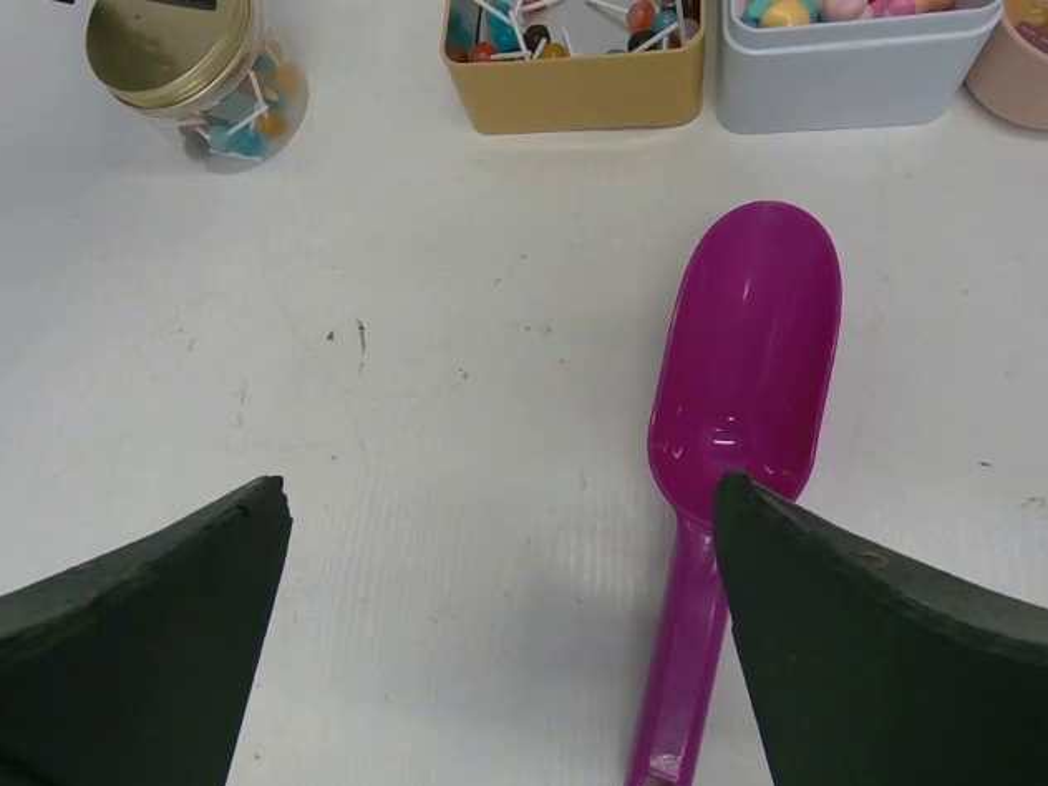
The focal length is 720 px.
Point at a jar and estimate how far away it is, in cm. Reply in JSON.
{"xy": [189, 62], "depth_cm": 32.2}
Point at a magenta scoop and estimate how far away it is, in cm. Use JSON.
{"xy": [750, 349], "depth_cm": 26.7}
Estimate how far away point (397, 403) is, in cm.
33.2
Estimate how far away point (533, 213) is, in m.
0.34
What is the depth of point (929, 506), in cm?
27.2
